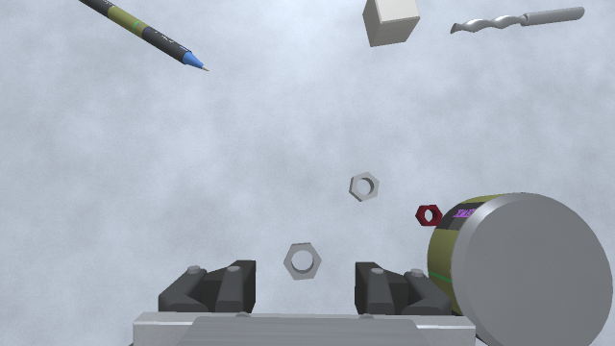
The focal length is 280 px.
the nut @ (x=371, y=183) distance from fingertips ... 3.0 inches
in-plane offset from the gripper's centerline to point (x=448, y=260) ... 2.9 inches to the right; 0.1 inches up
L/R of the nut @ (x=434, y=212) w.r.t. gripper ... Right
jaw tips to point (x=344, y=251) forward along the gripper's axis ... 1.9 inches
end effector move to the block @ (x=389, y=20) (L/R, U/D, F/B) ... 2.0 inches to the right; 5.5 inches up; 1.9 inches forward
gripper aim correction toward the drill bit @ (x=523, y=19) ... 5.9 inches to the right; 6.0 inches up
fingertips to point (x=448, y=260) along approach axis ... 0.9 inches
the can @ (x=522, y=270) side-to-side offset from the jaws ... 4.3 inches to the right
